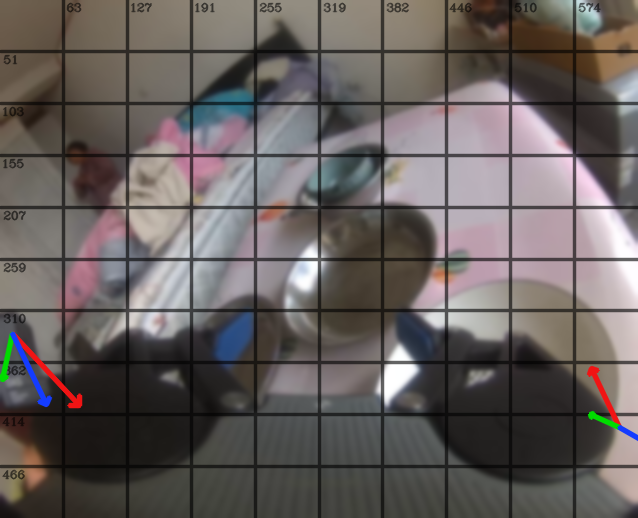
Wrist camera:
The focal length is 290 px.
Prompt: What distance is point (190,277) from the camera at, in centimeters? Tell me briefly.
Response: Depth: 78.0 centimetres.

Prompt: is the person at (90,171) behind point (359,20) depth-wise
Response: Yes.

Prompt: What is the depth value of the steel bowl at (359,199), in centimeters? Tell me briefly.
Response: 44.1 centimetres or so.

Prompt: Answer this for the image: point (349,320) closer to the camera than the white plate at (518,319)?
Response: No.

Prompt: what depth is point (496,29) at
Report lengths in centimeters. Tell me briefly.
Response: Looks like 105.5 centimetres.

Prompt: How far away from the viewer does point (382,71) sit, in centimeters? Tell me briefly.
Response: It's about 167.6 centimetres away.

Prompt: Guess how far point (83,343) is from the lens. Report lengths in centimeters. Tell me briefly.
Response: Somewhere near 56.0 centimetres.

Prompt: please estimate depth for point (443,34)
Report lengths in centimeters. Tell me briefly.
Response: Somewhere near 136.9 centimetres.

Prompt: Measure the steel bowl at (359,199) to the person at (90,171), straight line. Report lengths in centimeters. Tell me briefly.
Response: I'd say 244.9 centimetres.

